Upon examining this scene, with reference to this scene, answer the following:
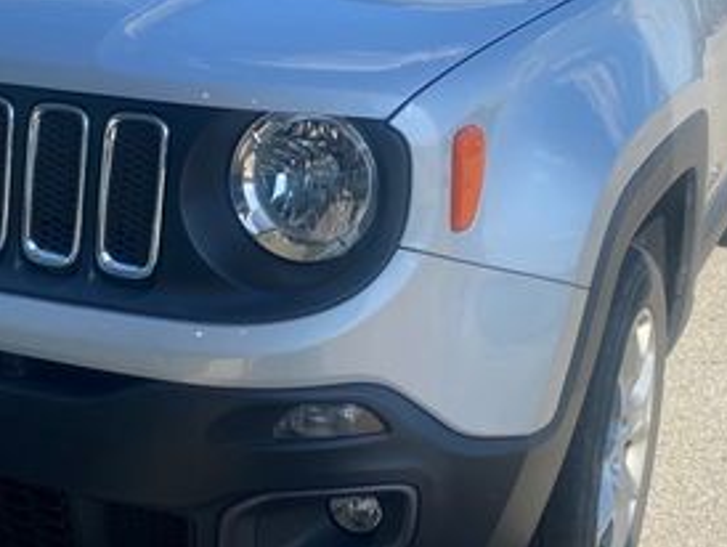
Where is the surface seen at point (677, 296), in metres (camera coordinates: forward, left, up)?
(3.70, -0.77, -0.05)

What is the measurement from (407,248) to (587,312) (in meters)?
0.49

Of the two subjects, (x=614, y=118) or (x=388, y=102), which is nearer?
(x=388, y=102)

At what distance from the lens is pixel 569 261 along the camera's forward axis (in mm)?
2583

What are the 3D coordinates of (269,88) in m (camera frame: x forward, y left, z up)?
(2.29, 0.15, 0.29)

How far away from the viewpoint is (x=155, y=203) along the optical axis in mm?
2354

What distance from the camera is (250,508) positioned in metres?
2.39

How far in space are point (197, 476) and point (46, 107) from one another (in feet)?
2.13

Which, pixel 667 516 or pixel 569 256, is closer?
pixel 569 256

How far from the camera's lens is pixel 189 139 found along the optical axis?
2.33 m

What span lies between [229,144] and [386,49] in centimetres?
32

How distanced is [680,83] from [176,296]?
1.48 metres

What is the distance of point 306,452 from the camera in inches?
92.1

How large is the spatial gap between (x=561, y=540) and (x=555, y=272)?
64 centimetres

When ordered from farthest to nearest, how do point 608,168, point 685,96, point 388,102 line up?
point 685,96
point 608,168
point 388,102

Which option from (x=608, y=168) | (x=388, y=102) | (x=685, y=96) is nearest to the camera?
(x=388, y=102)

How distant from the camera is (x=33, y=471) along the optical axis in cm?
241

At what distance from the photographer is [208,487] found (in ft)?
7.73

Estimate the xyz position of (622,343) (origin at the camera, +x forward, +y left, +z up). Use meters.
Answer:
(2.99, -0.51, -0.14)

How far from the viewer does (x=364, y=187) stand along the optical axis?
233 cm

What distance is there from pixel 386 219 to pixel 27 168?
61 centimetres

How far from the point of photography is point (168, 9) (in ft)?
8.44

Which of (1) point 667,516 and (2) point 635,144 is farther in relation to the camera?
(1) point 667,516
